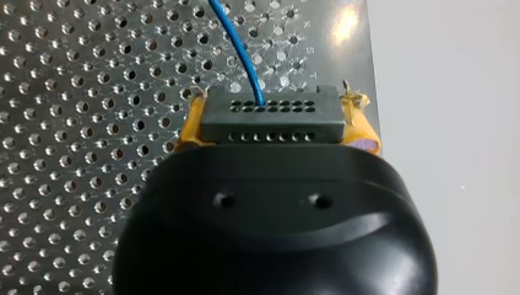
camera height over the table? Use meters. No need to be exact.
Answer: Approx. 0.30 m.
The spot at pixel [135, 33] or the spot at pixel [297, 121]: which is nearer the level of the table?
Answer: The spot at pixel [135, 33].
